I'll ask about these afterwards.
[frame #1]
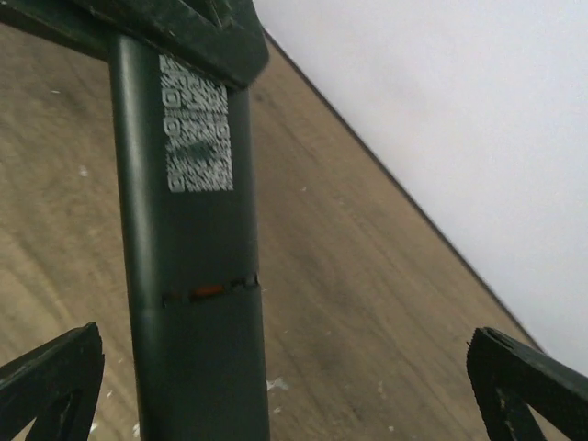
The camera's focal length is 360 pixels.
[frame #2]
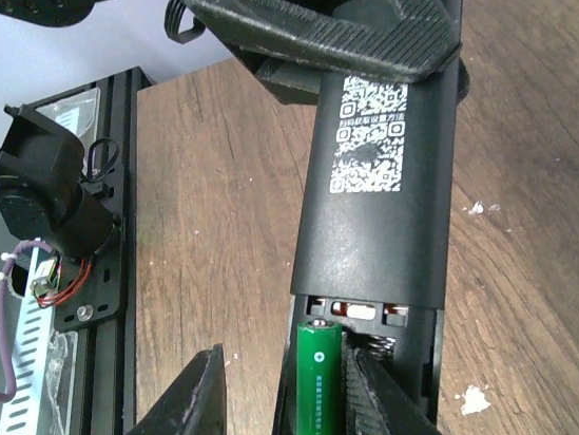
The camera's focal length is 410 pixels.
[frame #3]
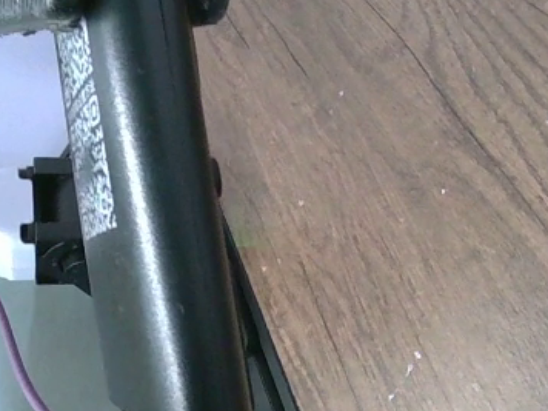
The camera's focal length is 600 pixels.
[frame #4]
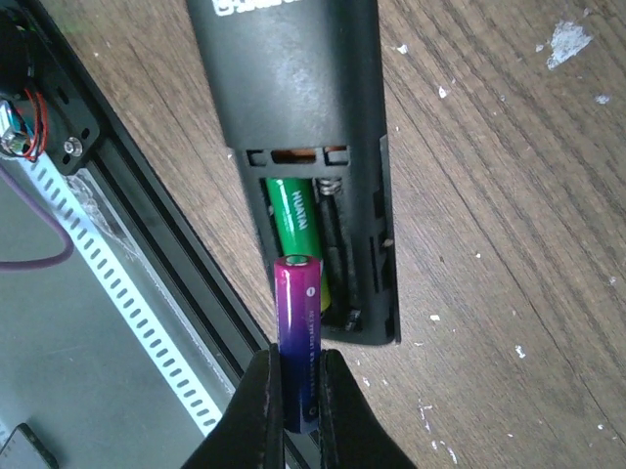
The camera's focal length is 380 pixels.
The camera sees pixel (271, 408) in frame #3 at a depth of 15.6 inches.
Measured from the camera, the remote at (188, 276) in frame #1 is 3.8 inches away.
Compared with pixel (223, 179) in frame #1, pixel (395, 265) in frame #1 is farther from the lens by 10.8 inches.
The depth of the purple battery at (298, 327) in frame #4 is 3.3 inches.
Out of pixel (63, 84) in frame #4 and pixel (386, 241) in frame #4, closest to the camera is pixel (386, 241) in frame #4.
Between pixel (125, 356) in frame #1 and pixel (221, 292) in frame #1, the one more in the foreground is pixel (221, 292) in frame #1.
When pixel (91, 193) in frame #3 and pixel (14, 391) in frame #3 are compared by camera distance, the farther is pixel (14, 391) in frame #3.
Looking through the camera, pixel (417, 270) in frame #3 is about 13.8 inches away.
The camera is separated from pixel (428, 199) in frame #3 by 14.1 inches.
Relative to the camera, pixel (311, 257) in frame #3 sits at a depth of 16.1 inches.
